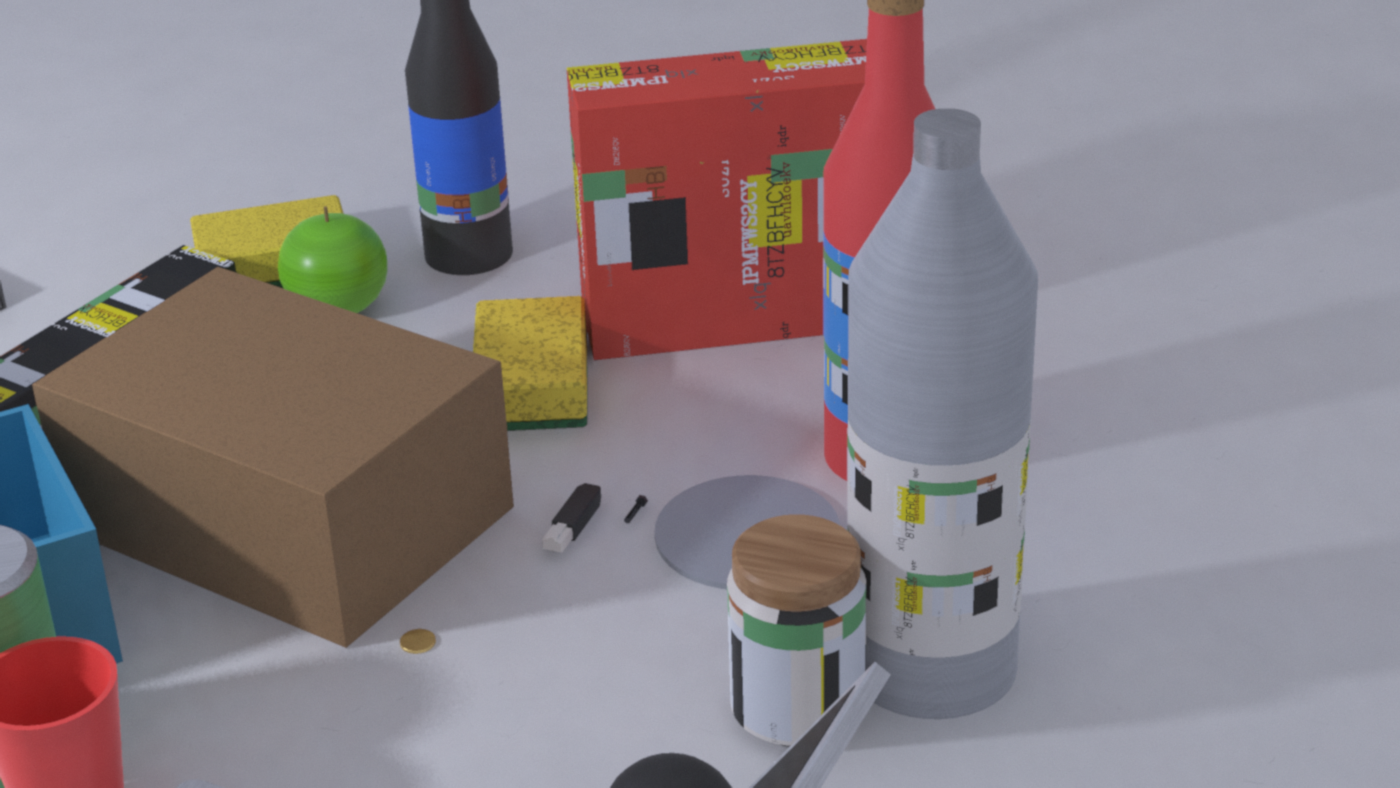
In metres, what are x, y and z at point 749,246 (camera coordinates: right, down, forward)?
(0.030, -0.091, 1.468)

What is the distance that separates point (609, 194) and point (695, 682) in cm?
34.2

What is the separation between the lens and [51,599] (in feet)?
3.996

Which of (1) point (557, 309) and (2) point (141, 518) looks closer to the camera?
(2) point (141, 518)

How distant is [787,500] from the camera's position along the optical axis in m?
1.355

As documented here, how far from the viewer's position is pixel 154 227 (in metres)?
1.660

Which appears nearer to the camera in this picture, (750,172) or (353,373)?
(353,373)

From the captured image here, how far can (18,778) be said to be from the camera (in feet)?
3.610

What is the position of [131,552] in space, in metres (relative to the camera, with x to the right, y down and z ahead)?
(-0.317, 0.088, 1.331)

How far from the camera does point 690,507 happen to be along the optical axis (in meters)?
1.352

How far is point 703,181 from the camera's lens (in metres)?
1.439

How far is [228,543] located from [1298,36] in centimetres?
100.0

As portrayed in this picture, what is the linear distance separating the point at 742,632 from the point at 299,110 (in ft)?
2.632

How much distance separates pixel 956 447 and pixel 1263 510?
30.6 cm

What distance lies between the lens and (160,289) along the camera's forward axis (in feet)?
4.937

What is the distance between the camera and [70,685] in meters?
1.141

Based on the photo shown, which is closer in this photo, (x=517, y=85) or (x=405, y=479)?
(x=405, y=479)
